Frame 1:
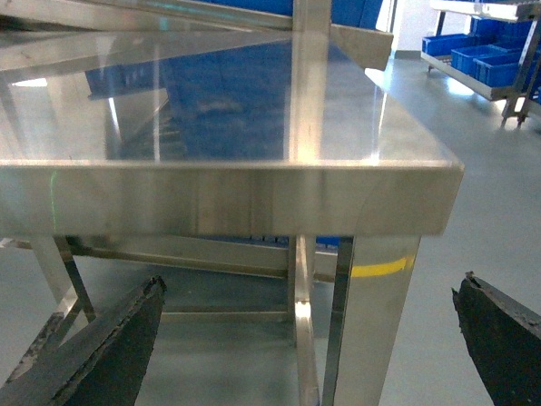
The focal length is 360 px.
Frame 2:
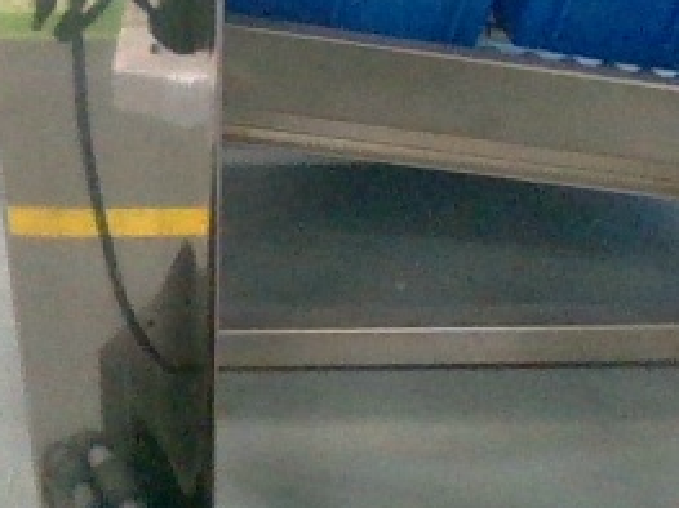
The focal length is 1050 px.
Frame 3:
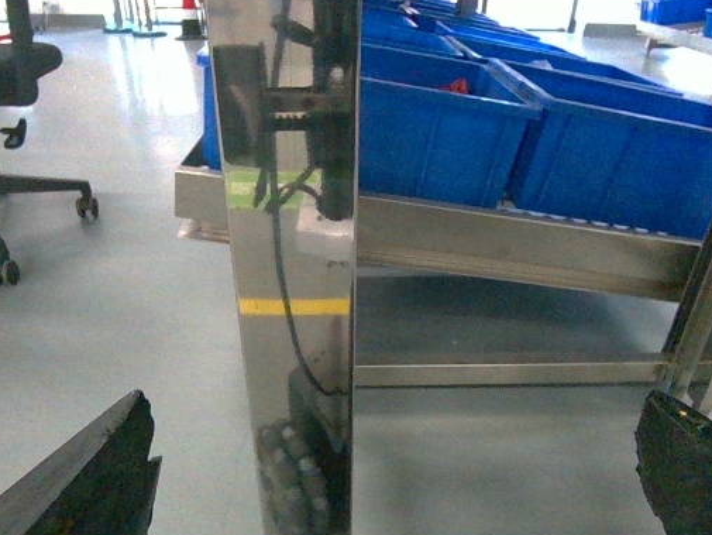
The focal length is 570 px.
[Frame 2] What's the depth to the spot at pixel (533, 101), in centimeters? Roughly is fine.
89
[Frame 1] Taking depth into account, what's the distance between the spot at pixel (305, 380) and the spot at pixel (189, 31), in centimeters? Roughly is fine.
73
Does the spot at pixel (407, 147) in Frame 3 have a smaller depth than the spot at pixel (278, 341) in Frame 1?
yes
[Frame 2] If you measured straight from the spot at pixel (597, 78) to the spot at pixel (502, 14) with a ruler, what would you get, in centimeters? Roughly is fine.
10
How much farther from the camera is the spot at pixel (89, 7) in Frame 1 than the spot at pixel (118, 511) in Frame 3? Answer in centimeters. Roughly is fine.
57
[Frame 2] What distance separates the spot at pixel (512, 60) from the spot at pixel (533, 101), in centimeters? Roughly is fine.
4
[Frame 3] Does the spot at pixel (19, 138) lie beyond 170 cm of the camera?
no
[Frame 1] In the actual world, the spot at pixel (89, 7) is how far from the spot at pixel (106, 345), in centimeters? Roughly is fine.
74
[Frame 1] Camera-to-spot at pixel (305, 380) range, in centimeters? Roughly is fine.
76
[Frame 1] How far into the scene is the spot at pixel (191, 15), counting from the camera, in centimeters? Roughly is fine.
68
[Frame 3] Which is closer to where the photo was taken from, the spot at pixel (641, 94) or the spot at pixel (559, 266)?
spot at pixel (559, 266)
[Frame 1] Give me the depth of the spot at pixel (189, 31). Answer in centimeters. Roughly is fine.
65
